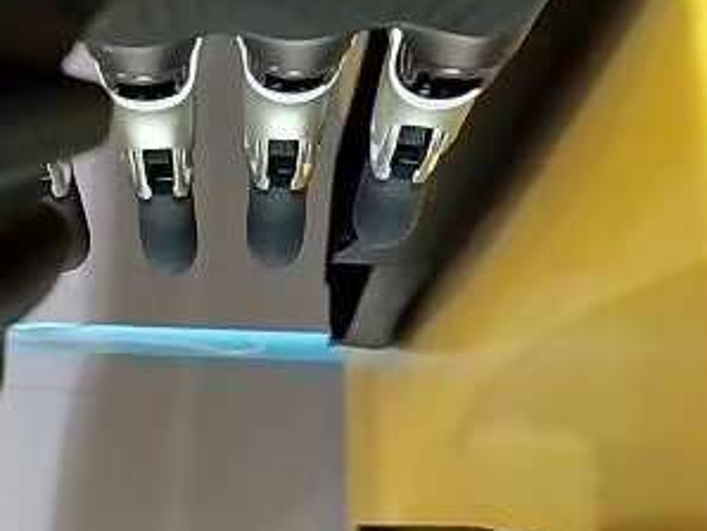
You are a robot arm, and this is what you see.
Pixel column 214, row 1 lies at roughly 0.08 metres from the camera.
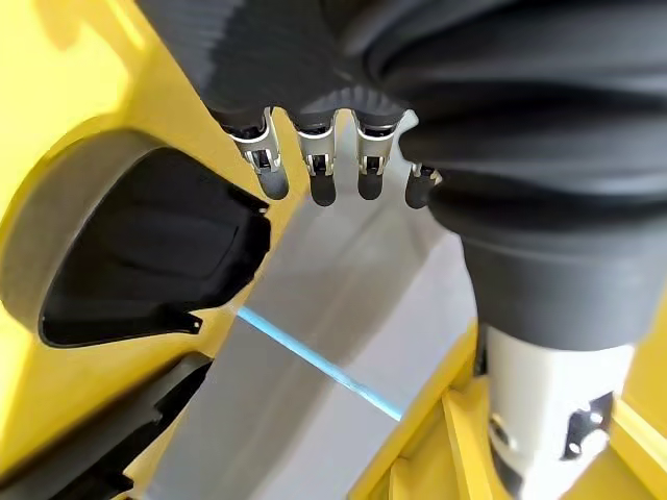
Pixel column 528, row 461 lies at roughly 0.07 metres from the camera.
